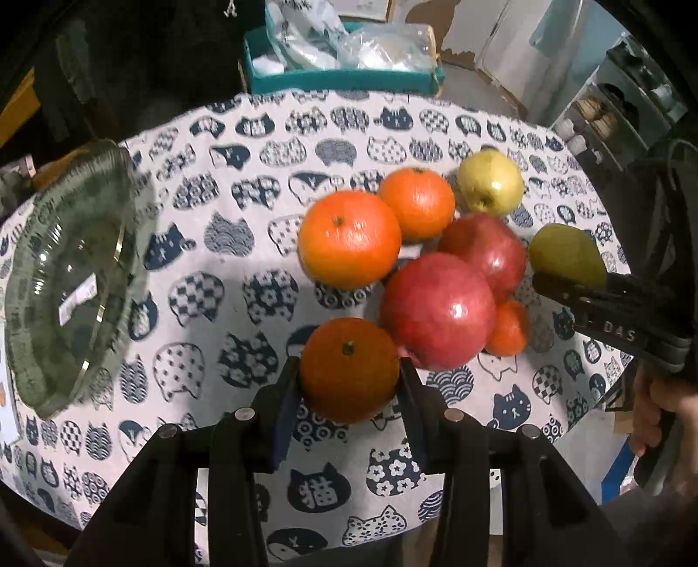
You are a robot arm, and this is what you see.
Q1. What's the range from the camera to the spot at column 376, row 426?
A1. 16.2 cm

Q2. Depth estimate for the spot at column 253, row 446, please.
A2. 6.3 cm

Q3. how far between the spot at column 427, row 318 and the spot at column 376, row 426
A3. 8.4 cm

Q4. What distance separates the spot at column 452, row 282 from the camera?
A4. 13.2 cm

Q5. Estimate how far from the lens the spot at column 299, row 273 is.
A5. 18.9 cm

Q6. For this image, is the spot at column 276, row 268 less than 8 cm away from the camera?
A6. no

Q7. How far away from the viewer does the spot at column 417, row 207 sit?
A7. 17.4 cm

